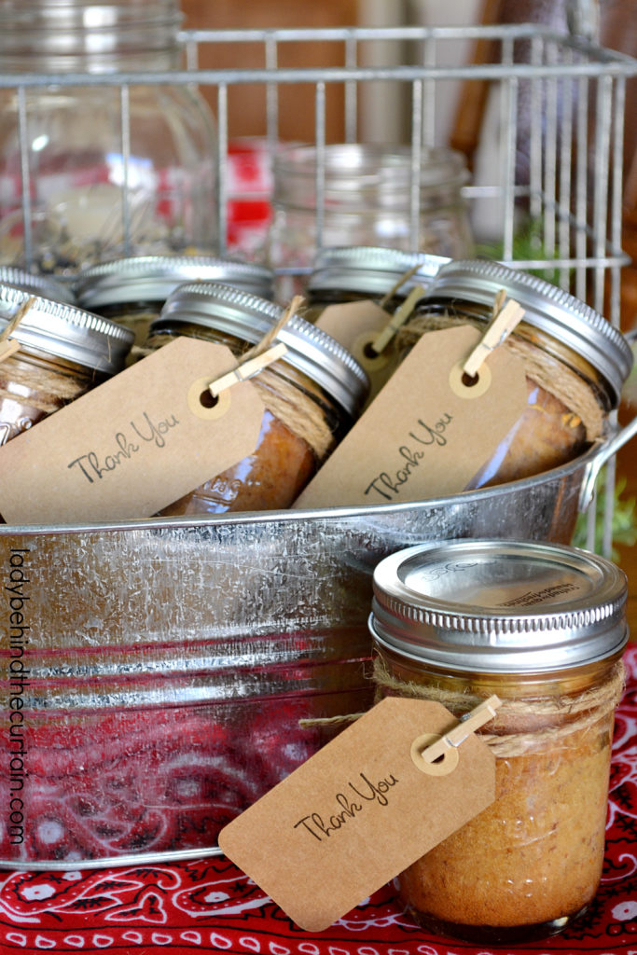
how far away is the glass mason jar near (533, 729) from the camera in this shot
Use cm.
47.4 centimeters
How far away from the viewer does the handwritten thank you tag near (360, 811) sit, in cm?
48.8 centimeters
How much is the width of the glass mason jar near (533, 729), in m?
0.066 meters
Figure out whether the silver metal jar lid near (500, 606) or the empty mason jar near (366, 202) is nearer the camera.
the silver metal jar lid
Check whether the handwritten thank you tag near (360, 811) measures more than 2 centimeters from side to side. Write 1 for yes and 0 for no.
1
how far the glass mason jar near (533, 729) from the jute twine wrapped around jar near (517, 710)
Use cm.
0.8 centimeters
